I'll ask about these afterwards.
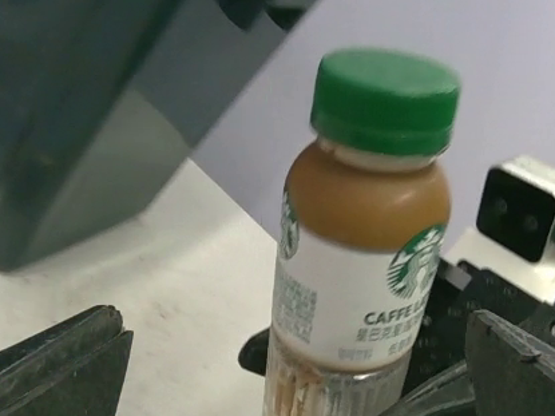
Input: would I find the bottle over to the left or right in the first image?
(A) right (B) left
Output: (A)
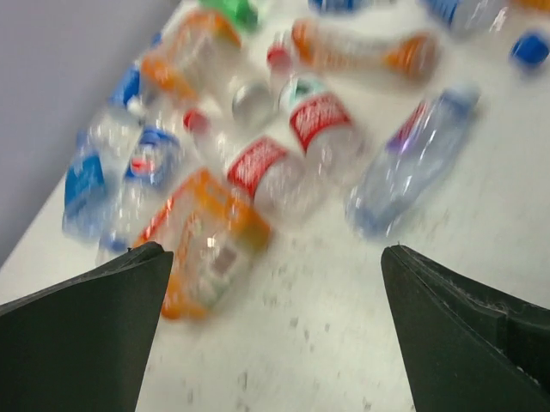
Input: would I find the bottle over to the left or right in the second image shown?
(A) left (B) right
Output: (B)
